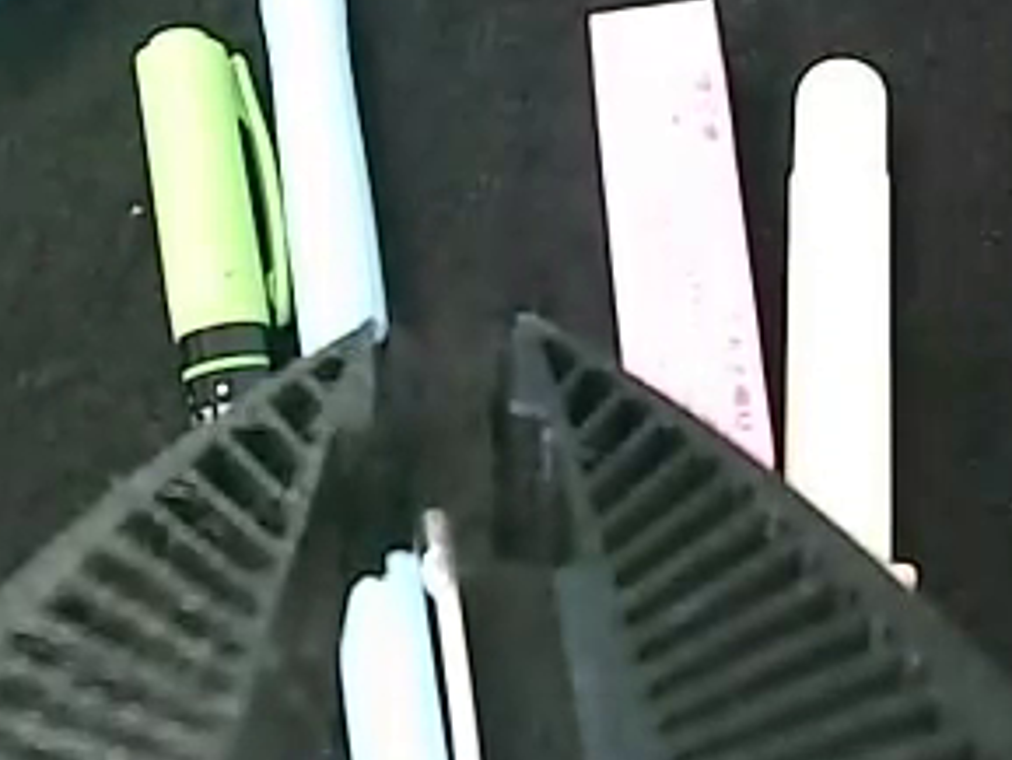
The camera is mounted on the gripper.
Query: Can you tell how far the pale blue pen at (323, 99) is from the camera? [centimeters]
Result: 20.4
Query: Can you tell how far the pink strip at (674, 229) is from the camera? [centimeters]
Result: 19.5
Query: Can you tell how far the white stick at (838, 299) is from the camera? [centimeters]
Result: 19.5
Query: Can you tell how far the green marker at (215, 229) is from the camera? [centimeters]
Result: 19.8
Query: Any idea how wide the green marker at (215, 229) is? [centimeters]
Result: 1.6
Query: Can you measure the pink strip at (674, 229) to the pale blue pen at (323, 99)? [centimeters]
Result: 4.8
